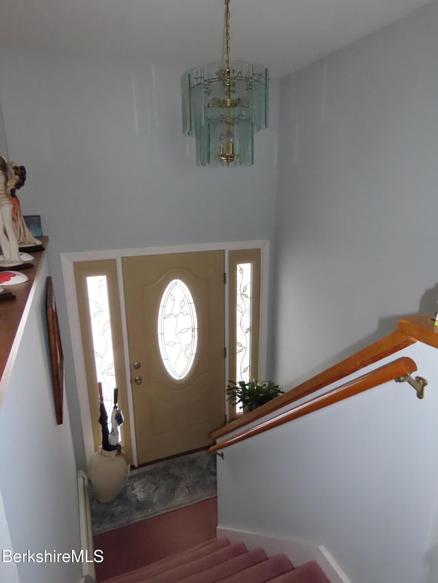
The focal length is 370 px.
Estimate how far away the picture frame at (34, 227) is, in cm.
262.7
